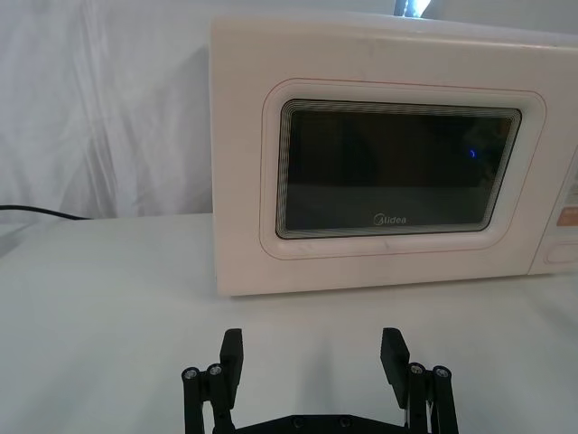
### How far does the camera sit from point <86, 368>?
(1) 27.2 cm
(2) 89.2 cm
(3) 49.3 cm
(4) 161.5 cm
1

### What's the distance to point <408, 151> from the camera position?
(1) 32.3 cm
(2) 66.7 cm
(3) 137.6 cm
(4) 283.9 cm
1

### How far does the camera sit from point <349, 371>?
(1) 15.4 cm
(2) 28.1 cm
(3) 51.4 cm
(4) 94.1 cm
2

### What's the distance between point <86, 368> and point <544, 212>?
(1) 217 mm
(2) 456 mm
2

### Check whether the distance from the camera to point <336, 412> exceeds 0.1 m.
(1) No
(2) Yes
2

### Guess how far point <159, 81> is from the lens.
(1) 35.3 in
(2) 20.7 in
2

